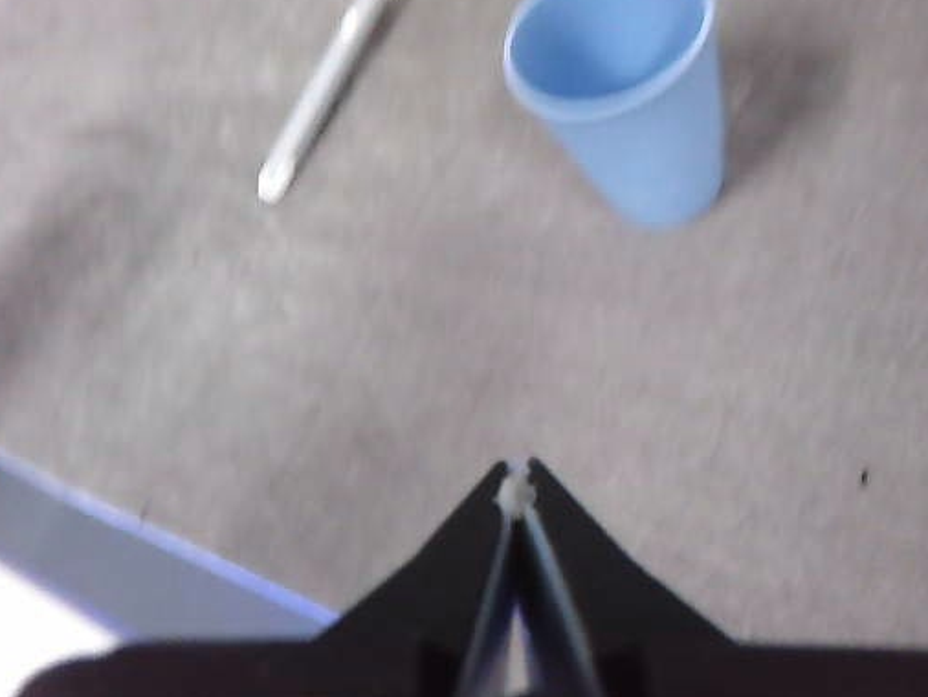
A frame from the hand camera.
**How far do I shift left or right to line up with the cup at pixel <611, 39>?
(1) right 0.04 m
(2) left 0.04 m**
1

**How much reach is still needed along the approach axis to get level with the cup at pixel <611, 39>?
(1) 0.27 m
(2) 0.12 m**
1

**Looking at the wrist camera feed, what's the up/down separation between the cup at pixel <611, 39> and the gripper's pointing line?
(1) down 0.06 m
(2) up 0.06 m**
2

